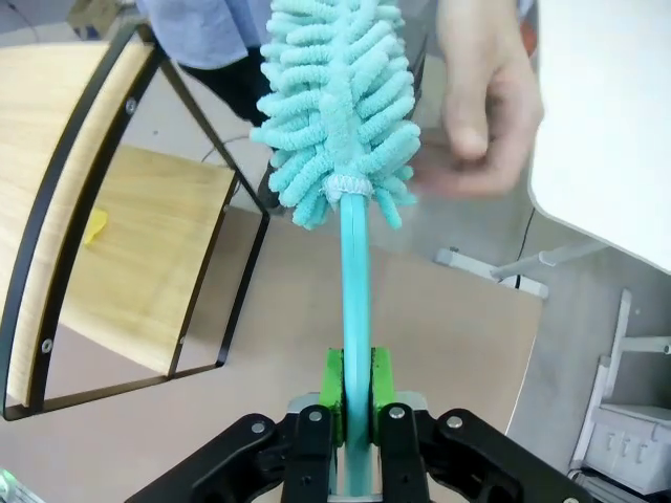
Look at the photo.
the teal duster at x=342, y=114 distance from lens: 121 mm
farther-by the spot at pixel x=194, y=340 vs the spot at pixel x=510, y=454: 417 mm
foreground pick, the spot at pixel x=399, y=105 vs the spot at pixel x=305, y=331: The spot at pixel x=399, y=105
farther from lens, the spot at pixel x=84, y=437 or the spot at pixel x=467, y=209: The spot at pixel x=467, y=209
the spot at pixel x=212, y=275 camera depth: 508 mm
